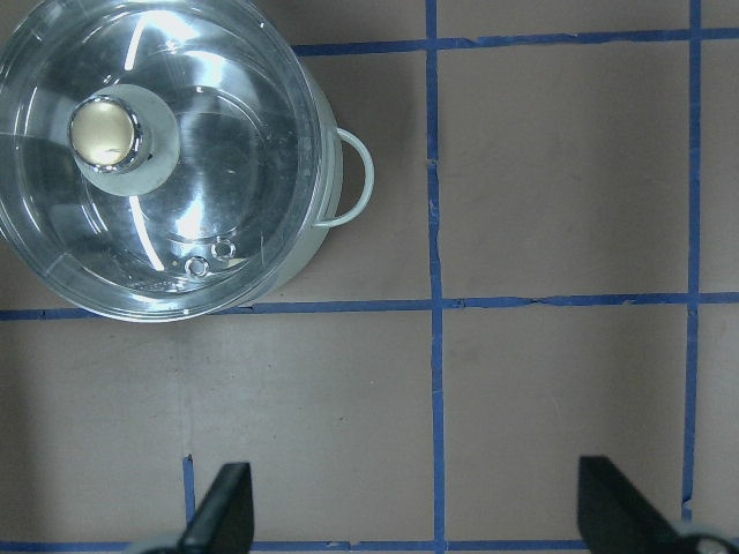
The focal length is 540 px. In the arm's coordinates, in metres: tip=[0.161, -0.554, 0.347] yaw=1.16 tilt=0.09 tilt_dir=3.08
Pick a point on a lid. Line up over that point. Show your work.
Lid: pixel (159, 127)
Where the gripper would land: (400, 334)
Error right in the picture ≈ -0.147 m
Error up in the picture ≈ 0.152 m
Picture right, in the arm's axes = (cos(yaw), sin(yaw)) = (cos(1.16), sin(1.16)) = (0.399, 0.917)
Picture up, in the arm's axes = (-sin(yaw), cos(yaw)) = (-0.917, 0.399)
Move = error right × picture right + error up × picture up = -0.147 × (0.399, 0.917) + 0.152 × (-0.917, 0.399) = (-0.198, -0.074) m
Goal = tip + move = (0.161, -0.554) + (-0.198, -0.074) = (-0.037, -0.628) m
Distance to move = √((-0.198)² + (-0.074)²) = 0.211 m
Lined up already (within 0.02 m)? 0.211 ≥ 0.02, so no
